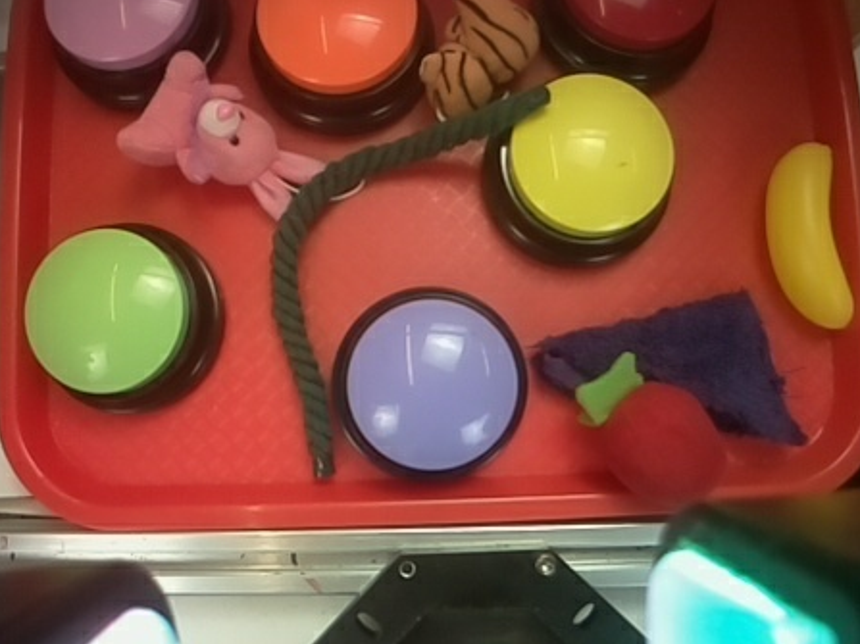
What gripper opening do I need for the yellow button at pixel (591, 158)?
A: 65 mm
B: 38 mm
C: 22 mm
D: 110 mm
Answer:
A
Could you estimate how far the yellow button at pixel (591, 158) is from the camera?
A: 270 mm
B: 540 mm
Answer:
A
